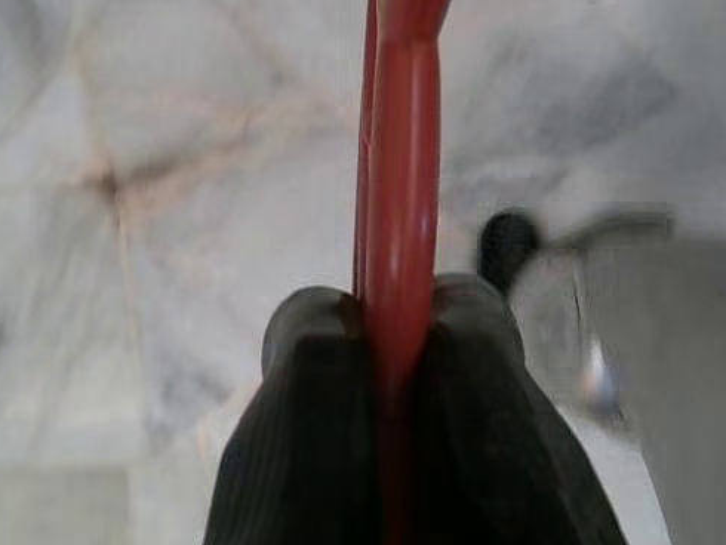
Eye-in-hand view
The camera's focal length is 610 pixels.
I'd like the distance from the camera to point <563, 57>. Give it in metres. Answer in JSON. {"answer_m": 0.58}
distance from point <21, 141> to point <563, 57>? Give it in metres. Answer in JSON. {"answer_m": 0.55}
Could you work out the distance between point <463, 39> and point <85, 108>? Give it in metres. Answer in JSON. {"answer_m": 0.39}
